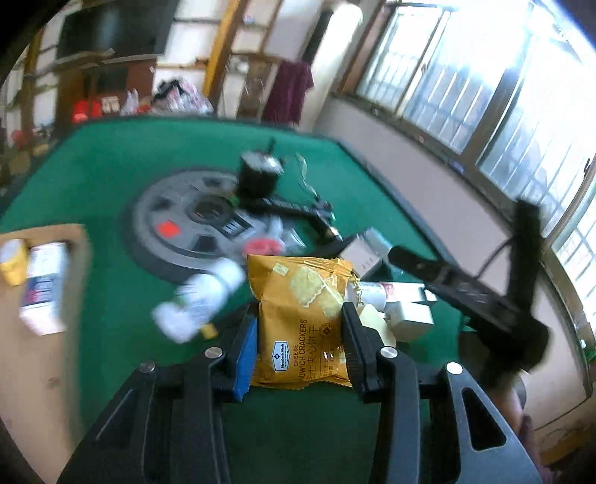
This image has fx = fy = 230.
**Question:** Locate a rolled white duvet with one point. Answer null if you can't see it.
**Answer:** null

**Question:** Depth of the grey round panel at 178,219 from the viewer? Answer null if you can't see it.
**Answer:** 24.0 cm

**Question:** Does the surface at 321,296 or the green table at 111,179 sit farther from the camera? Answer null if you can't see it.
**Answer:** the green table at 111,179

**Question:** Can the camera see the yellow cheese cracker packet right now?
**Answer:** yes

**Question:** Find a white pill bottle. Give the pixel, then the depth in centimetres. Answer null if you can't see it.
**Answer:** 197,302, 15.6 cm

**Question:** How much further from the lens than the surface at 291,321 is the surface at 214,194?
**Answer:** 18.4 cm

